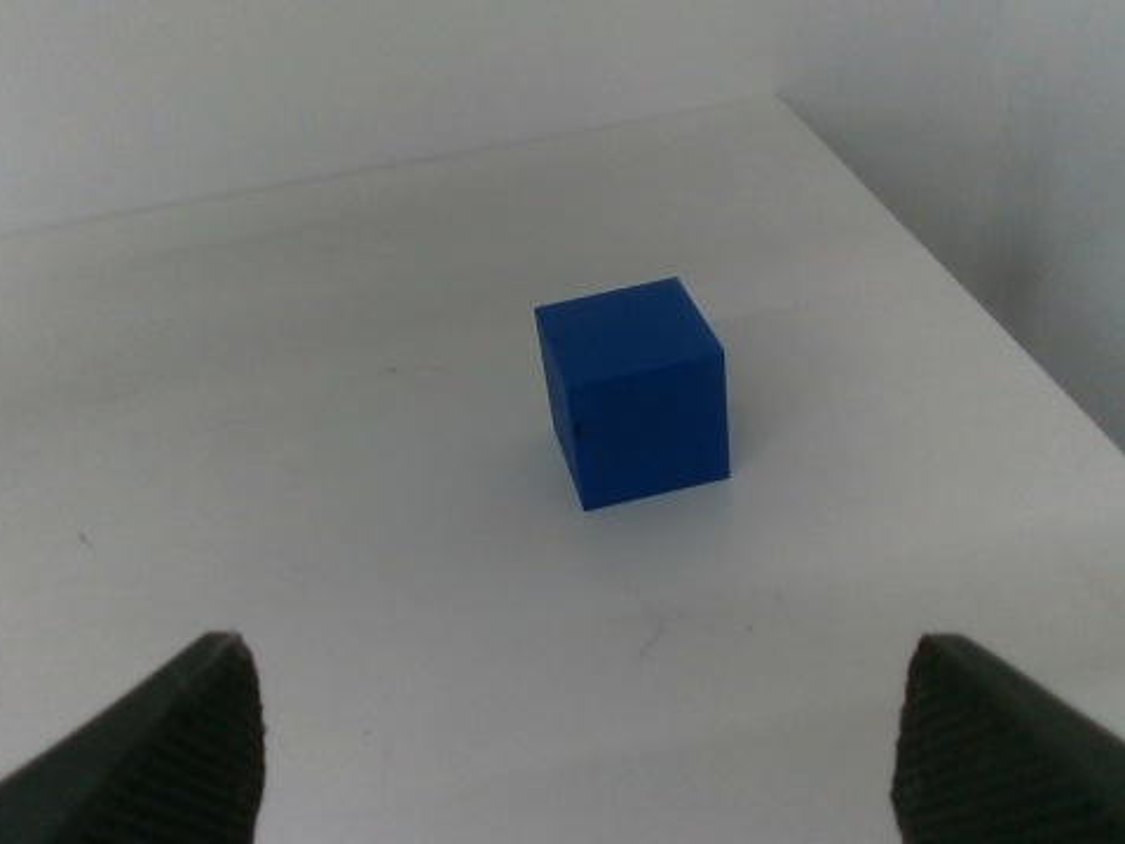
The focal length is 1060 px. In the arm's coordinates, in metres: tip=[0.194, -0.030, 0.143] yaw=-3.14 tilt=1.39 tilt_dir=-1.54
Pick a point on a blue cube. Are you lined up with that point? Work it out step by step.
Blue cube: pixel (633, 390)
Spot straight below the gripper: below the image
Gap right in the image ~ 0.015 m
Gap up in the image ~ 0.198 m
Image right, in the arm's axes = (cos(yaw), sin(yaw)) = (cos(-3.14), sin(-3.14)) = (-1.000, -0.002)
Image up, in the arm's axes = (-sin(yaw), cos(yaw)) = (0.002, -1.000)
Move = gap right * image right + gap up * image up = 0.015 * (-1.000, -0.002) + 0.198 * (0.002, -1.000) = (-0.015, -0.198) m
Target = tip + move = (0.194, -0.030) + (-0.015, -0.198) = (0.179, -0.228) m
Distance to move = sqrt((-0.015)**2 + (-0.198)**2) = 0.199 m
Lined up (within 0.02 m)? 0.199 >= 0.02, so no
